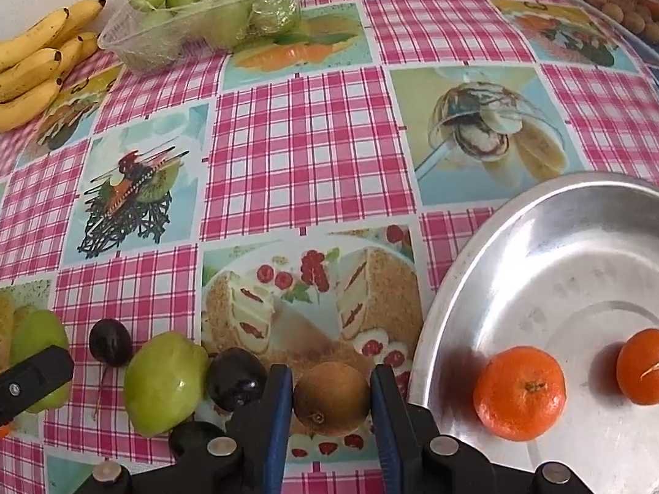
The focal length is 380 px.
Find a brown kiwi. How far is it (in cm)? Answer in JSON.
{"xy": [333, 390], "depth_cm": 11.6}
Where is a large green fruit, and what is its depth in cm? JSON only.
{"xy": [40, 330], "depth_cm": 14.6}
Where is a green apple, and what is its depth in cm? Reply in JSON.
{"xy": [167, 371], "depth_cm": 14.8}
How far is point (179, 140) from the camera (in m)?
0.24
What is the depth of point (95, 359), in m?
0.18
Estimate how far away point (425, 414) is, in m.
0.09
